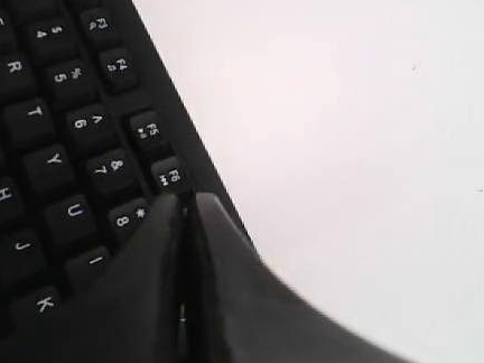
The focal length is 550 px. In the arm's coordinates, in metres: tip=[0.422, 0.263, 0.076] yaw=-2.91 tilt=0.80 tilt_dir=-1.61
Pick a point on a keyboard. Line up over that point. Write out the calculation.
Keyboard: pixel (5, 128)
Spot straight below the gripper: (108, 295)
Error right in the picture ≈ -0.043 m
Error up in the picture ≈ 0.052 m
Picture right, in the arm's axes = (cos(yaw), sin(yaw)) = (cos(-2.91), sin(-2.91)) = (-0.973, -0.230)
Picture up, in the arm's axes = (-sin(yaw), cos(yaw)) = (0.230, -0.973)
Move = error right × picture right + error up × picture up = -0.043 × (-0.973, -0.230) + 0.052 × (0.230, -0.973) = (0.054, -0.041) m
Target = tip + move = (0.422, 0.263) + (0.054, -0.041) = (0.476, 0.222) m
Distance to move = √(0.054² + (-0.041)²) = 0.068 m
Already lined up (within 0.02 m)? 0.068 ≥ 0.02, so no
